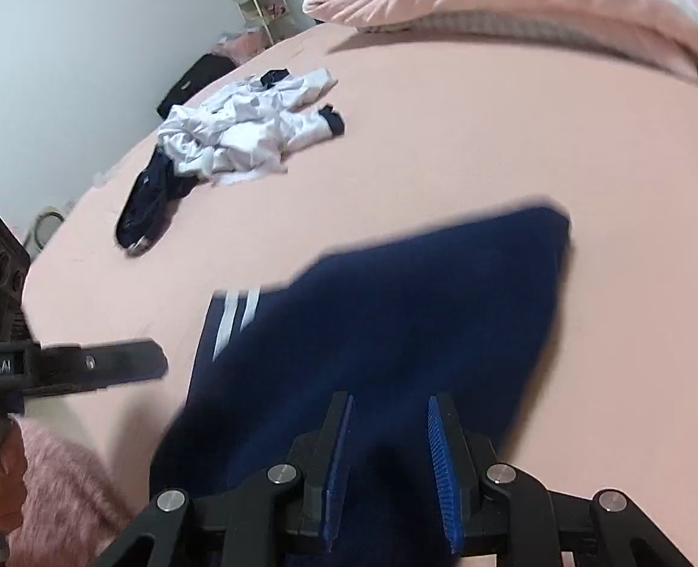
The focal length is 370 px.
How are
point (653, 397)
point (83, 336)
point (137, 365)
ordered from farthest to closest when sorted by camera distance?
1. point (83, 336)
2. point (137, 365)
3. point (653, 397)

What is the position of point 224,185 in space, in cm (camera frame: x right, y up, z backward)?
(-16.0, 12.5, -44.5)

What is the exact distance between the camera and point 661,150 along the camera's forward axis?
0.821ft

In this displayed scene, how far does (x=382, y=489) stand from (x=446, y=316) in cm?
8.1

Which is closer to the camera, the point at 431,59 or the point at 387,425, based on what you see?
the point at 387,425

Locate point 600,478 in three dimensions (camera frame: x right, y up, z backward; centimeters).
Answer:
(11.6, -9.2, -12.7)

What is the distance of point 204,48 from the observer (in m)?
1.947

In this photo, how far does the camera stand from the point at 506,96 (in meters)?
0.387

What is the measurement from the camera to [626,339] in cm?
16.5

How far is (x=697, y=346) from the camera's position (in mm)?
141

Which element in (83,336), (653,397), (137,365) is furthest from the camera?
(83,336)

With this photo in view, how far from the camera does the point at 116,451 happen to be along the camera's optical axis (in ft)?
0.770

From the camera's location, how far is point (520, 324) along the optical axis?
0.536ft

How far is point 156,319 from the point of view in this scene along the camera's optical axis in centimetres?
32.1

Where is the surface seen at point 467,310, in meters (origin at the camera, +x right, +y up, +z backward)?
(0.055, -0.013, -0.167)

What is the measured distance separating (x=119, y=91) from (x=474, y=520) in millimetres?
2442

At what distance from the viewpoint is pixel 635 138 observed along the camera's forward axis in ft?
0.892

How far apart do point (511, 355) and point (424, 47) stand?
67.9 centimetres

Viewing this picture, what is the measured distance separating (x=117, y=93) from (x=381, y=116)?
6.867 feet

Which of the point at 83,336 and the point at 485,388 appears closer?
the point at 485,388

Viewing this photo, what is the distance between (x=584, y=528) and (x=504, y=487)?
2.1 cm

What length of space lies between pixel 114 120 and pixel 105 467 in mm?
2211

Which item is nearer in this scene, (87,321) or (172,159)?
(87,321)
